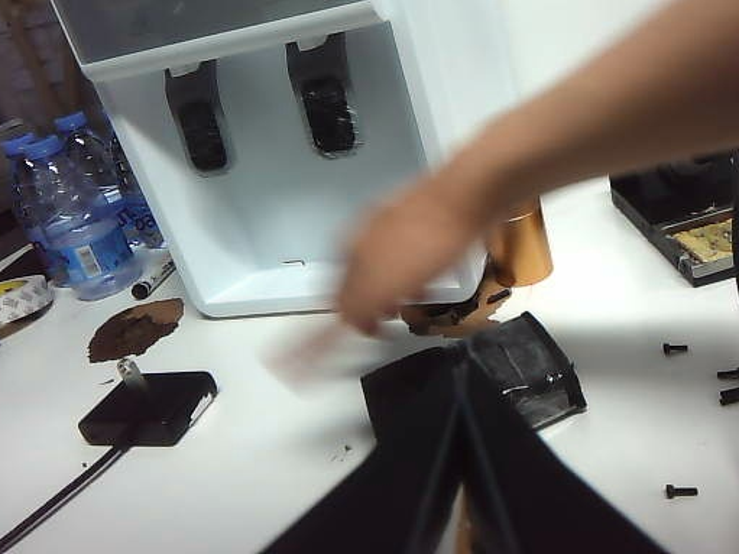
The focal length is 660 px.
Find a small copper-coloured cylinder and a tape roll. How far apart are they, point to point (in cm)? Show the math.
Small copper-coloured cylinder: pixel (518, 243), depth ≈ 46.6 cm
Tape roll: pixel (3, 301), depth ≈ 61.6 cm
Gap in the image plane ≈ 46.9 cm
Depth gap = 61.6 - 46.6 = 15.0 cm
Total distance = sqrt(gap in the image plane^2 + depth gap^2) = sqrt(46.9^2 + 15.0^2) = 49.2 cm
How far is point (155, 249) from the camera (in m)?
0.716
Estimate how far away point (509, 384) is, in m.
0.354
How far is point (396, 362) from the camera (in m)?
0.392
